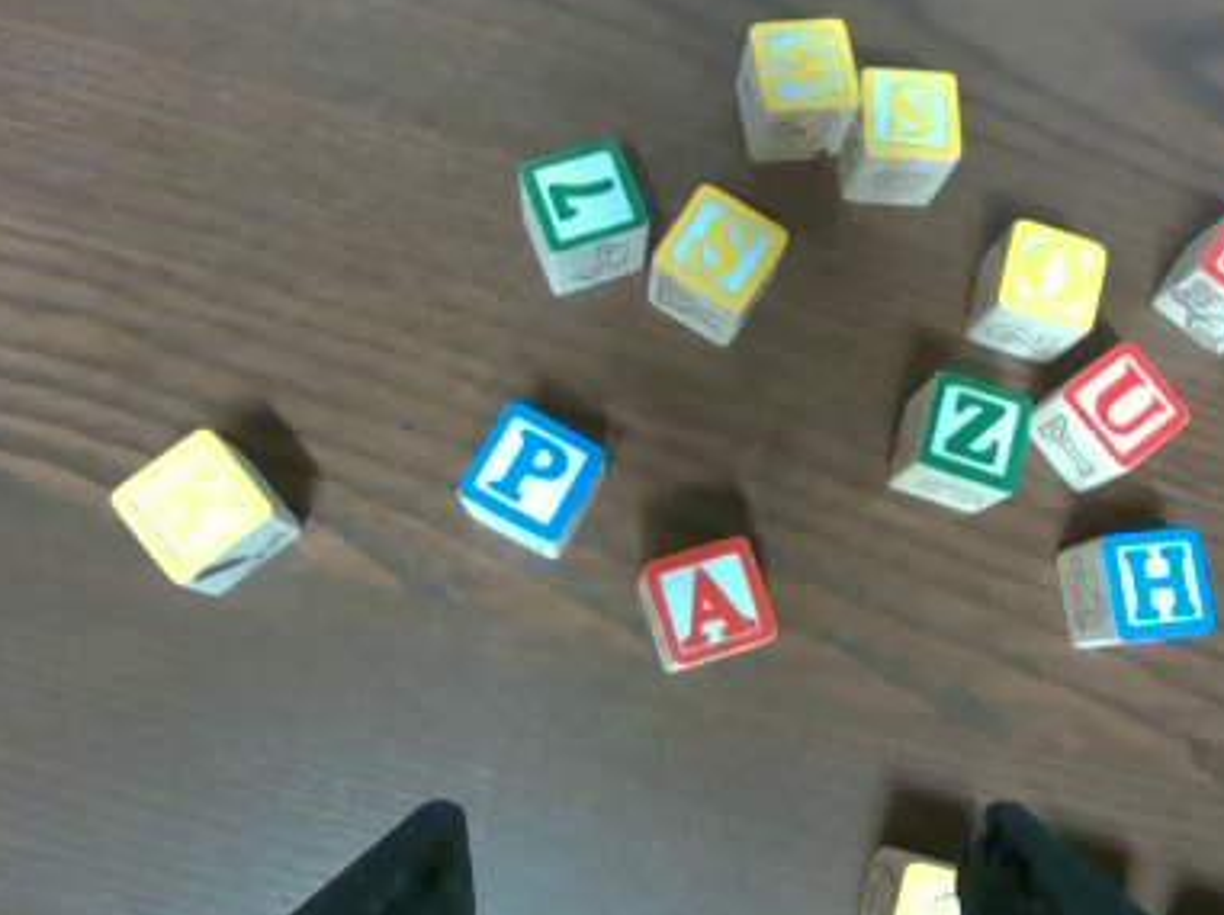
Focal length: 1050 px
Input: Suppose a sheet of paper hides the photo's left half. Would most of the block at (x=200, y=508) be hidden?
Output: Yes
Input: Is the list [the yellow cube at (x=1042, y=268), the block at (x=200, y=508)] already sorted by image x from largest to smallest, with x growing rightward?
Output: Yes
